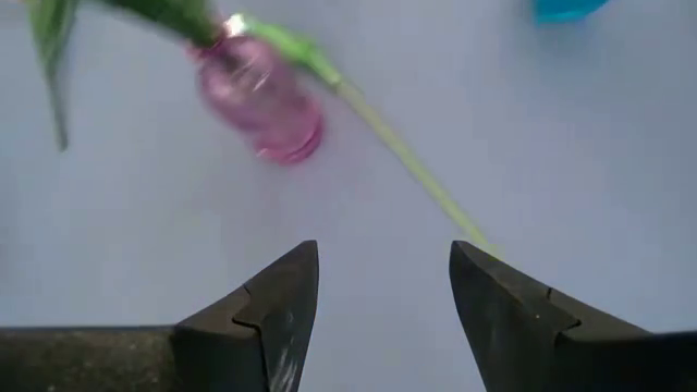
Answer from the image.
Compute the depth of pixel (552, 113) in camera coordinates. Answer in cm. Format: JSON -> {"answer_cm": 27.0}
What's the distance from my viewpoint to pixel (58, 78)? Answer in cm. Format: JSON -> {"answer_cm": 38.6}
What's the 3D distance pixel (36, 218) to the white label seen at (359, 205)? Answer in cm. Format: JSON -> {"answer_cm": null}
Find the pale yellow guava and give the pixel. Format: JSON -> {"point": null}
